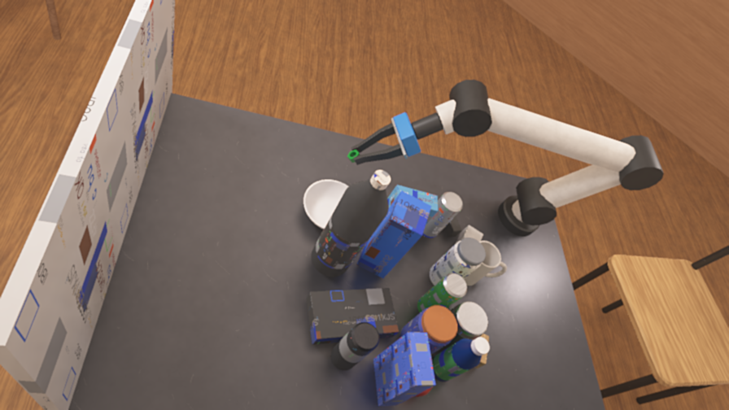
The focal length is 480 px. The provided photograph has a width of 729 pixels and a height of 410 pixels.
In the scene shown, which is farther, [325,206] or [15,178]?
[15,178]

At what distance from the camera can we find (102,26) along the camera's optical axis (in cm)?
202.4

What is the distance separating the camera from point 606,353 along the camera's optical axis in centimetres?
200.6

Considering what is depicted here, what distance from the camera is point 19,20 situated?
189.5 centimetres

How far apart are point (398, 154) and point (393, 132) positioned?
76mm

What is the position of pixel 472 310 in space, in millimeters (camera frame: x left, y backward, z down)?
(-220, -974, 215)

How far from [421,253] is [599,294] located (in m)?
1.42

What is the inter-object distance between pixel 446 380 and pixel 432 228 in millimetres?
342

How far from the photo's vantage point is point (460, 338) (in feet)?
3.17

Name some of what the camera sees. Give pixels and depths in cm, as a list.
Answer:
- box (395,234): 93.6 cm
- bottle (459,358): 89.5 cm
- jar (459,260): 100.5 cm

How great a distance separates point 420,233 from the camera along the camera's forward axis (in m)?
0.91

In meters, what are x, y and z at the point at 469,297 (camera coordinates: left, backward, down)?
(-0.247, -1.121, 0.217)

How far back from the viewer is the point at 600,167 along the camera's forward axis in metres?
1.11

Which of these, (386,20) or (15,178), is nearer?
(15,178)

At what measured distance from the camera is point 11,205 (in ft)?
4.95

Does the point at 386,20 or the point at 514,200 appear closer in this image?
the point at 514,200

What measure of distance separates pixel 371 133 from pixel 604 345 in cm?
137.4

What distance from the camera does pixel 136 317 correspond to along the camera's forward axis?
33.45 inches
